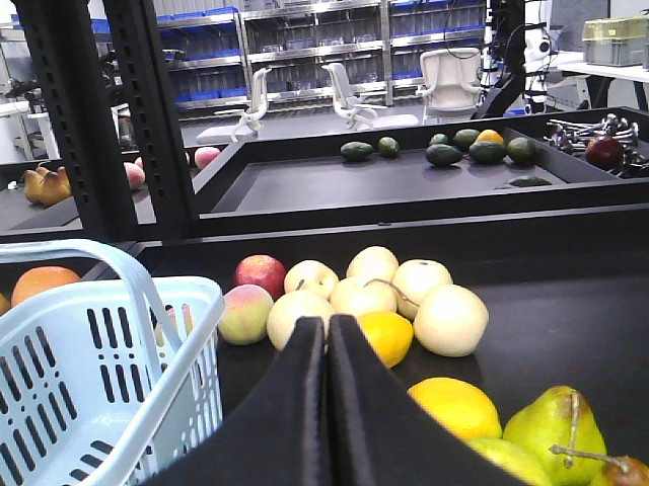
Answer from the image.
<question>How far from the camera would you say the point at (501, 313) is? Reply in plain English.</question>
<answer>Along the camera's viewing axis, the point at (501, 313) is 65.6 cm out.</answer>
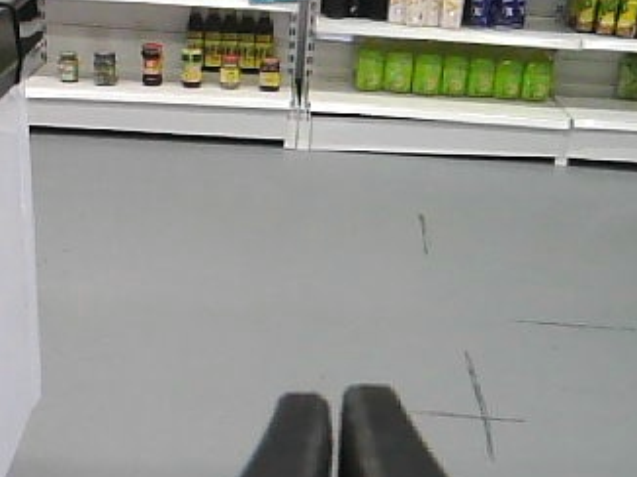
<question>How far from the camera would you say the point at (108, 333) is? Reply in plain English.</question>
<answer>Along the camera's viewing axis, the point at (108, 333) is 200.9 cm out.</answer>
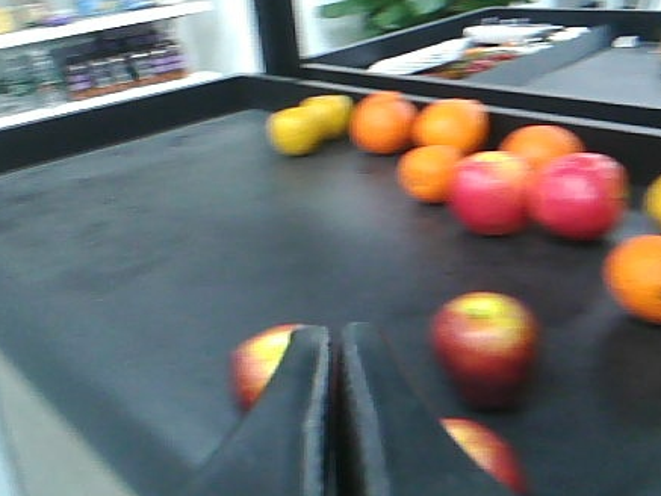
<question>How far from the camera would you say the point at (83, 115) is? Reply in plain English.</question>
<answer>Along the camera's viewing axis, the point at (83, 115) is 130.8 cm out.</answer>
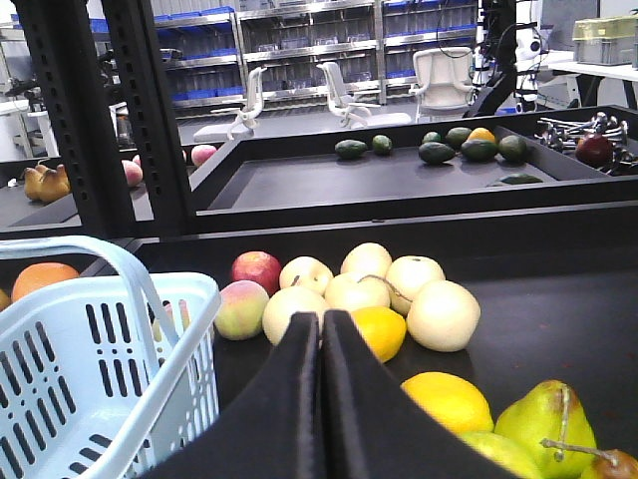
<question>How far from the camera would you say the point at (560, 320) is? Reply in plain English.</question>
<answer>Along the camera's viewing axis, the point at (560, 320) is 61.3 cm out.</answer>
